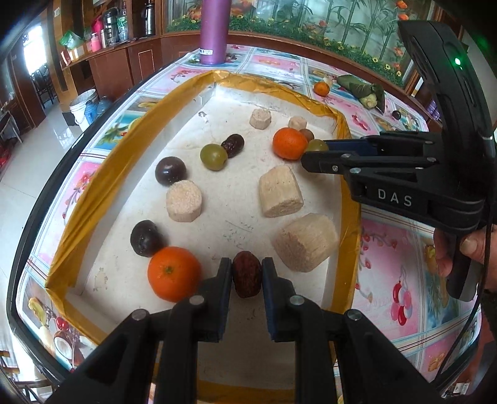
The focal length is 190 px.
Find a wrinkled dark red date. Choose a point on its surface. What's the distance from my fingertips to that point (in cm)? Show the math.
Where the fingertips would meet: pixel (245, 263), depth ≈ 13.1 cm
Wrinkled dark red date: pixel (245, 267), depth ≈ 11.3 cm
Ahead = object depth - fingertip depth = 11.3 - 13.1 = -1.8 cm
Right of the fingertips ≈ 0.0 cm
Down from the fingertips ≈ -0.3 cm
Total distance = √(ahead² + right² + down²) = √((-1.8)² + 0.0² + (-0.3)²) = 1.8 cm
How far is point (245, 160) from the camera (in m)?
0.183
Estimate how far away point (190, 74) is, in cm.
29.3
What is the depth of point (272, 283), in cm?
9.1
